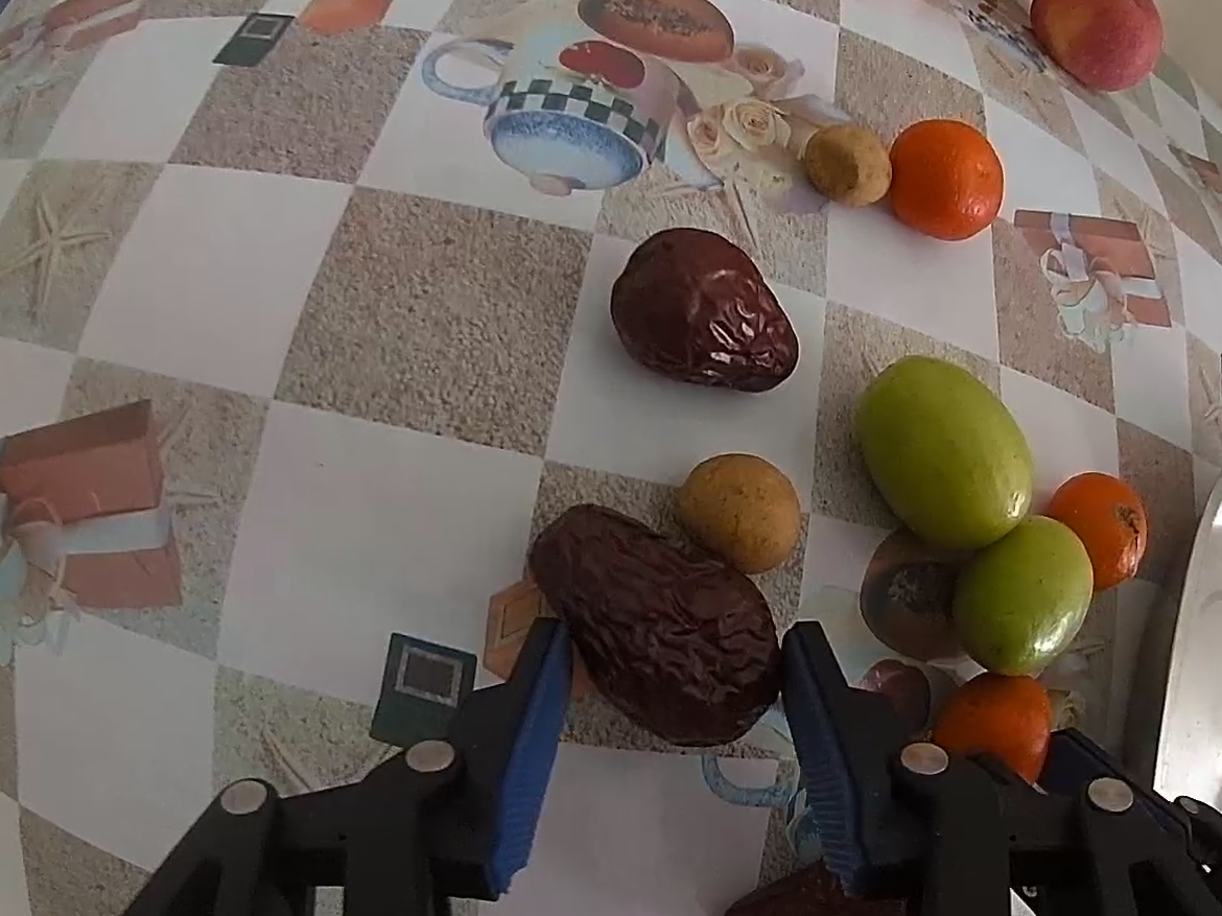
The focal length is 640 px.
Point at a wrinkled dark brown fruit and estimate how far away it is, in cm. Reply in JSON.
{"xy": [660, 634], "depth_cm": 11.3}
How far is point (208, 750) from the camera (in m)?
0.105
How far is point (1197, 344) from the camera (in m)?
0.225
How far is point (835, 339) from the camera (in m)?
0.167
